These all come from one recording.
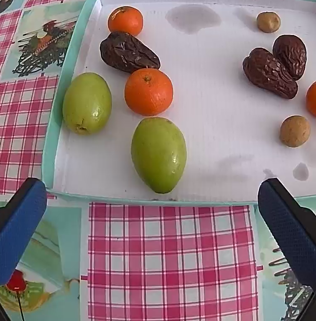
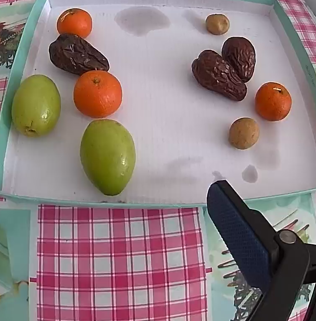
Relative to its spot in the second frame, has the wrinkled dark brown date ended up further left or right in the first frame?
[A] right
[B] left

A

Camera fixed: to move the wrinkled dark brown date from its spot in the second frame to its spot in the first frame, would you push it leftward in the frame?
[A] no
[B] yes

A

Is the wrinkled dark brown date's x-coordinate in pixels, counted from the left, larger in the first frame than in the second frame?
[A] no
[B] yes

B

